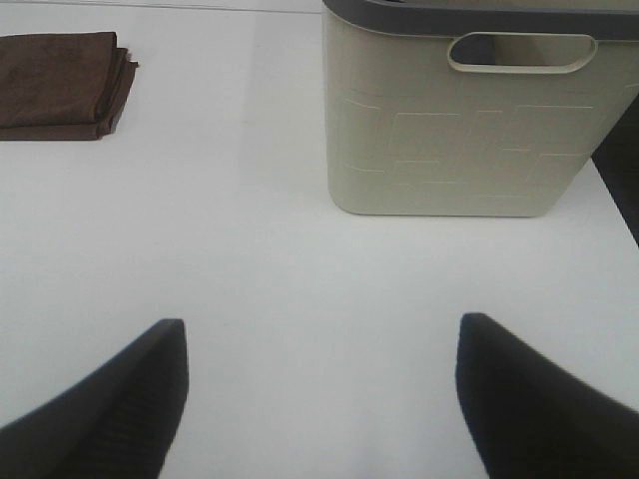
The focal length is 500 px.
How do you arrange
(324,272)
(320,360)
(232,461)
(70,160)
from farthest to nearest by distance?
(70,160), (324,272), (320,360), (232,461)

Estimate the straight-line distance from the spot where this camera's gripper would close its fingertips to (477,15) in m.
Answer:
0.24

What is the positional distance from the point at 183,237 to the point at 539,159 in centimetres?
30.1

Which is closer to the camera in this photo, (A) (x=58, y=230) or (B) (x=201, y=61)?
(A) (x=58, y=230)

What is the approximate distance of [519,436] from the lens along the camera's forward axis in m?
0.09

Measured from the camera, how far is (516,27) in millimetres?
296

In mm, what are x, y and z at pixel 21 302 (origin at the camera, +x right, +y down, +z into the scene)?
(-231, 63, 392)

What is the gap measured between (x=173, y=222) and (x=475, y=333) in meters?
0.38

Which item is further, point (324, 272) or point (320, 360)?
point (324, 272)

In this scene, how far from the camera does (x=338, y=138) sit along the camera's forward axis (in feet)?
1.28

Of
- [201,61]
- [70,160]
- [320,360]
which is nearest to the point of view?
[320,360]

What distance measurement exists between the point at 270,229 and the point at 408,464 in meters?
0.22

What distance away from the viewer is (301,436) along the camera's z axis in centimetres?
33.6

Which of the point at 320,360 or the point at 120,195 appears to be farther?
the point at 120,195

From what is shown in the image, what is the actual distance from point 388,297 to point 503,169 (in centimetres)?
13.8

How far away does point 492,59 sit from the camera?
22.07 inches

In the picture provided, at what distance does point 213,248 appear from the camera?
432 mm

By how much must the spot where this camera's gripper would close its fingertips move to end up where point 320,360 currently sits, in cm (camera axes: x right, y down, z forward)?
(0.1, 7.1, 25.0)

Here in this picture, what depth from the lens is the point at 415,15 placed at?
0.948 ft

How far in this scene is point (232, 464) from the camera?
0.32 m

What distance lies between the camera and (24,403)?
13.50 inches

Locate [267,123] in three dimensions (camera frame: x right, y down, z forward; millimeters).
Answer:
(-57, -108, 544)

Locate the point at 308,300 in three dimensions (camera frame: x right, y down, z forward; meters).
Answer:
(-0.009, 0.063, 0.402)

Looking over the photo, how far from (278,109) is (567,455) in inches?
20.43

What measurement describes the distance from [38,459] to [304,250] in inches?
14.61

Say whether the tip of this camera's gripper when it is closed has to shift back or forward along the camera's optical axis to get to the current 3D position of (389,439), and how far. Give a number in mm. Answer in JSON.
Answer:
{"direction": "forward", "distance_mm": 216}

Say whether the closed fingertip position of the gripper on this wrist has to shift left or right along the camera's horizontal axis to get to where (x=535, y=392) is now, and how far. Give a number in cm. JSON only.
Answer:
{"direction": "right", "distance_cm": 3.6}
